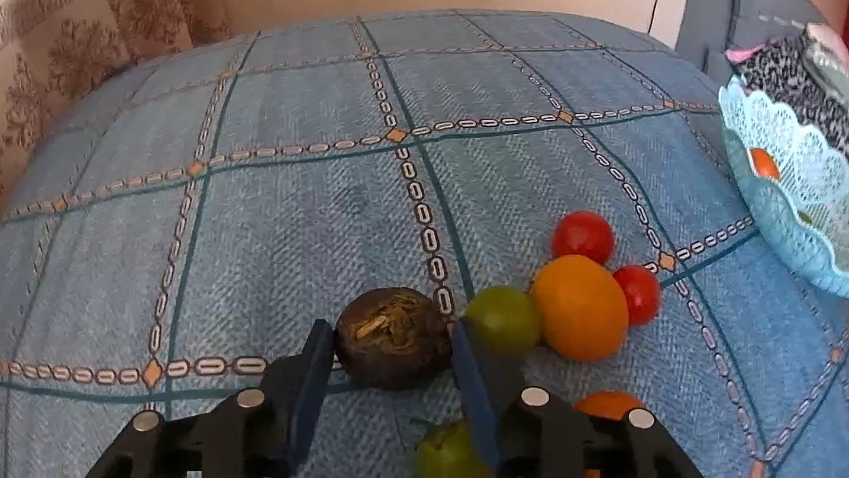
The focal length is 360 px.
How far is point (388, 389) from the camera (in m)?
0.116
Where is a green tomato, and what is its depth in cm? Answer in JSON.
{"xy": [450, 464], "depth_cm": 8.8}
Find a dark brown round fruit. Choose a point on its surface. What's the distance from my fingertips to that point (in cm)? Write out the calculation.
Where the fingertips would meet: at (392, 330), depth ~ 13.1 cm
Dark brown round fruit: at (392, 339), depth ~ 11.3 cm
Ahead = object depth - fingertip depth = 11.3 - 13.1 = -1.8 cm
Right of the fingertips ~ 0.0 cm
Down from the fingertips ~ -0.2 cm
Total distance = sqrt(ahead**2 + right**2 + down**2) = sqrt((-1.8)**2 + 0.0**2 + (-0.2)**2) = 1.8 cm
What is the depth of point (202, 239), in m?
0.164
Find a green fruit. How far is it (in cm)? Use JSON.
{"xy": [503, 321], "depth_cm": 11.6}
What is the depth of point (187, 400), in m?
0.112
